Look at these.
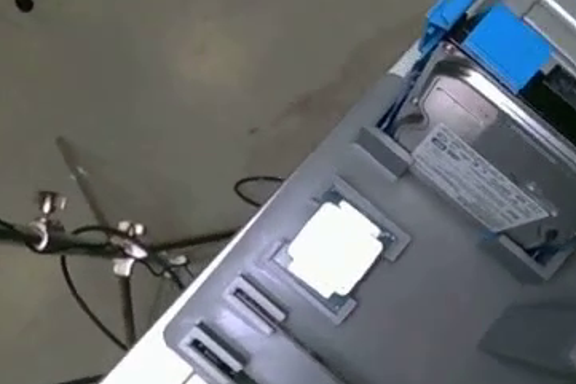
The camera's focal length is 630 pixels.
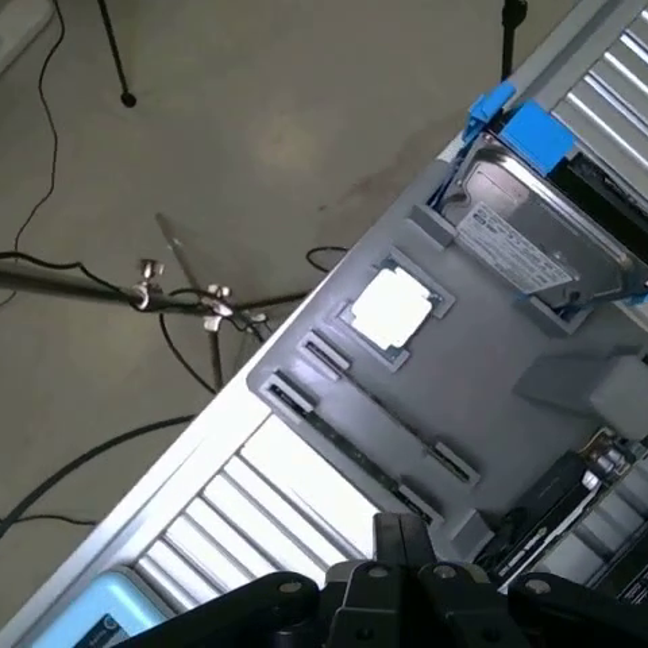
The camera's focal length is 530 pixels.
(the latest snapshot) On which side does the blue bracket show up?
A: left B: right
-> B
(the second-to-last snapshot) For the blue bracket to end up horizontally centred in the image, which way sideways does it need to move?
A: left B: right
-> A
